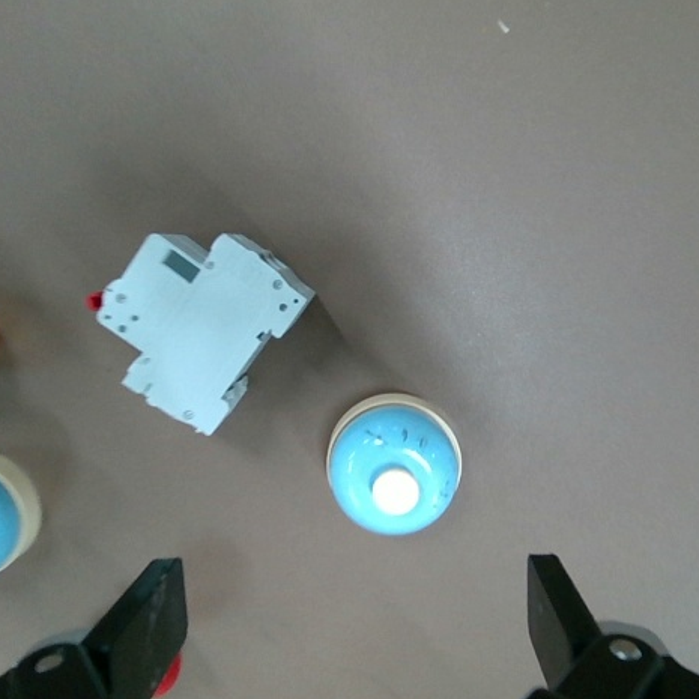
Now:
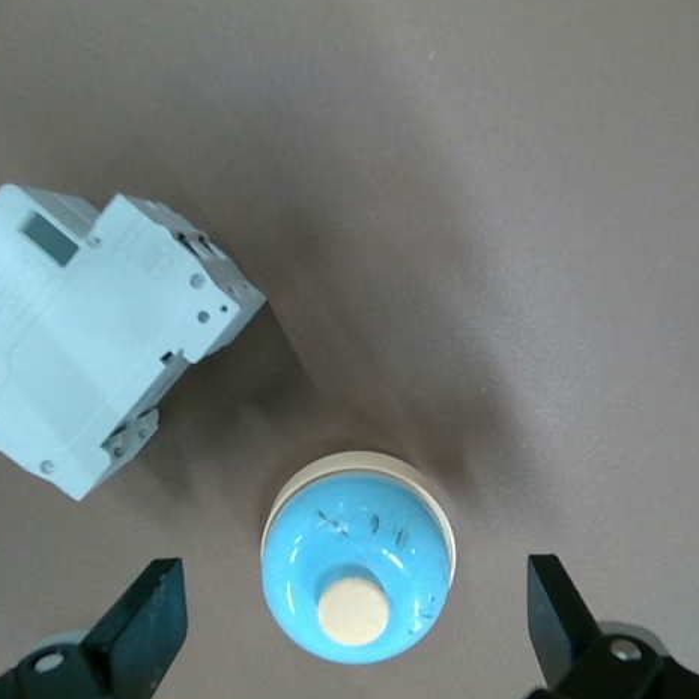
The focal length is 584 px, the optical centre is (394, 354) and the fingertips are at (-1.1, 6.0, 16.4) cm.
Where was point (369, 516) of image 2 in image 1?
[400, 430]
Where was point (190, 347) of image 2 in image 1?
[275, 328]
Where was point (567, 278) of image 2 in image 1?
[522, 260]
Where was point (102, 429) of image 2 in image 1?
[221, 387]
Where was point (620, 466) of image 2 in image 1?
[571, 389]
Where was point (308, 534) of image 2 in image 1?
[361, 446]
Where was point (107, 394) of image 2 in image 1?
[223, 364]
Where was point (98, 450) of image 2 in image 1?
[219, 401]
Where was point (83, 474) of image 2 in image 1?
[211, 417]
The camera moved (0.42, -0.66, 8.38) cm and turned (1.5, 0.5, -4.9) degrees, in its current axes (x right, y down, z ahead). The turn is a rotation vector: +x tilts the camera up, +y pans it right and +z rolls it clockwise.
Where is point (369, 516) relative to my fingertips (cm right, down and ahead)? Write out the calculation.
In image 1: (400, 430)
Lens distortion: small
Without the rotation = (400, 430) rotated by (-1.5, -0.5, 4.9) degrees = (388, 446)
Disparity in y = 446 - 516 = -70 px
Pixels from centre = 446 - 354 = 92 px
Depth = (focal length * move down - pixels from centre * move ahead) / disparity = (584 * (-0.66) - 92 * 8.38) / (-70) = (-385.44 - 770.96) / (-70) = -1156.4 / (-70) = 16.5 cm
Right of the camera = (x - centre x) * depth / focal length = (369 - 394) * 16.5 / 584 = -0.7 cm
Down from the camera = (y - centre y) * depth / focal length = (516 - 354) * 16.5 / 584 = 4.6 cm
Offset = (right, down, depth) - fingertips = (-0.7, 4.6, 16.5) - (-1.1, 6.0, 16.4) = (0.4, -1.4, 0.1) cm
Between the fingers? maybe
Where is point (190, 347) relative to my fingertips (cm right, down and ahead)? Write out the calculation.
In image 1: (275, 328)
Lens distortion: small
Without the rotation = (275, 328) rotated by (-1.5, -0.5, 4.9) degrees = (272, 333)
Disparity in x = 272 - 190 = 82 px
Pixels from centre = 272 - 394 = -122 px
Depth = (focal length * move right - pixels from centre * move ahead) / disparity = (584 * 0.42 - (-122) * 8.38) / 82 = (245.28 - (-1022.36)) / 82 = 1267.64 / 82 = 15.5 cm
Right of the camera = (x - centre x) * depth / focal length = (190 - 394) * 15.5 / 584 = -5.4 cm
Down from the camera = (y - centre y) * depth / focal length = (347 - 354) * 15.5 / 584 = -0.2 cm
Offset = (right, down, depth) - fingertips = (-5.4, -0.2, 15.5) - (-1.1, 6.0, 16.4) = (-4.3, -6.2, -0.9) cm
Between the fingers? no
